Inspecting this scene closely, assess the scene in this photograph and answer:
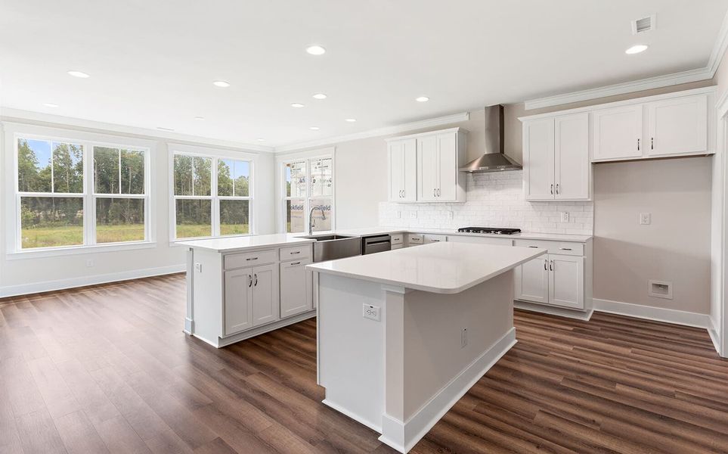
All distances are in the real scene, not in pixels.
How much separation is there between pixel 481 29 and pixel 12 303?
257 inches

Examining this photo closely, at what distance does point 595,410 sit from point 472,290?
1033mm

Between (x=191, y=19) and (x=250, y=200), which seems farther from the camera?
(x=250, y=200)

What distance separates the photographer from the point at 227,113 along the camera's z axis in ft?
17.7

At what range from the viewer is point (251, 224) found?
8.27 meters

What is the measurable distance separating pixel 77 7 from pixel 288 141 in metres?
5.27

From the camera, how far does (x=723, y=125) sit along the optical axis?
3.14 meters

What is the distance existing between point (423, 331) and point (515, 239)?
272 cm

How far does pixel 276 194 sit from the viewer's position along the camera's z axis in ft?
28.3

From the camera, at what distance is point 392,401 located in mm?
1998

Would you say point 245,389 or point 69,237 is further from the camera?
point 69,237

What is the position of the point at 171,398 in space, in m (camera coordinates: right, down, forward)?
(-1.30, 1.16, 2.47)

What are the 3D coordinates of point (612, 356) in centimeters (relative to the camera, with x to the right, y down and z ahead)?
(213, 111, 311)

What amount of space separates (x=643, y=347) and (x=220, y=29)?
4541mm

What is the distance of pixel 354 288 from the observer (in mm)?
2189

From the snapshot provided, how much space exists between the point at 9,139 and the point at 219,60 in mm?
4087

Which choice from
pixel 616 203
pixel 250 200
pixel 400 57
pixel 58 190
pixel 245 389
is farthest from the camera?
pixel 250 200

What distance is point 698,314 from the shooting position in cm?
386

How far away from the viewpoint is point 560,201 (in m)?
4.59

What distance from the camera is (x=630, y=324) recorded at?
393 cm

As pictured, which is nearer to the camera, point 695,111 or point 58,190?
point 695,111

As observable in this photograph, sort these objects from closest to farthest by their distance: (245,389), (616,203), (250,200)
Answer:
(245,389)
(616,203)
(250,200)

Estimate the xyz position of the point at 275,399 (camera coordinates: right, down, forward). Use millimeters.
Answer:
(-598, 1163, 2459)
